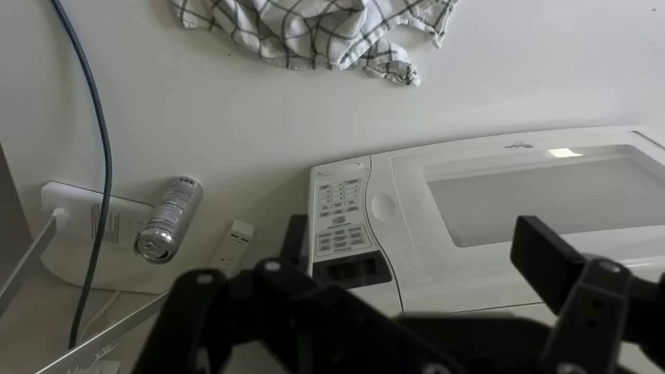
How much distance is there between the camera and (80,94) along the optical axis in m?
0.562

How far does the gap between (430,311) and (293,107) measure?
1.188 ft

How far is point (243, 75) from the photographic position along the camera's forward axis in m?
0.552

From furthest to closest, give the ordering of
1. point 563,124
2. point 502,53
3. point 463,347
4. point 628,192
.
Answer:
1. point 563,124
2. point 502,53
3. point 628,192
4. point 463,347

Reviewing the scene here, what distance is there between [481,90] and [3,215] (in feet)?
2.767

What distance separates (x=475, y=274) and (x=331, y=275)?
14.7 centimetres

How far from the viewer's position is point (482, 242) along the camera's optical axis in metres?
0.445

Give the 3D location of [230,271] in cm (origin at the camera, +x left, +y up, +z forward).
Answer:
(19.9, -15.9, 72.9)

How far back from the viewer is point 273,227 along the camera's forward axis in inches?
27.77

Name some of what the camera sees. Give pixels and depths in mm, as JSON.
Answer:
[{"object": "white power strip", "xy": [234, 243], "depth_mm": 696}]

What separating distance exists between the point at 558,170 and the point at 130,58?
625 mm

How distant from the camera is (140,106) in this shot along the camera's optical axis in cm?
57.5

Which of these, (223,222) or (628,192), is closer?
(628,192)

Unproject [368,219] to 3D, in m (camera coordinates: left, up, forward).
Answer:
(-0.043, -0.039, 0.475)

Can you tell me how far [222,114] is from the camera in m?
0.584

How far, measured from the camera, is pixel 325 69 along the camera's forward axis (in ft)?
1.800

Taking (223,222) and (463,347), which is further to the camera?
(223,222)

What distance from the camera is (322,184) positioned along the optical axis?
56.9 centimetres
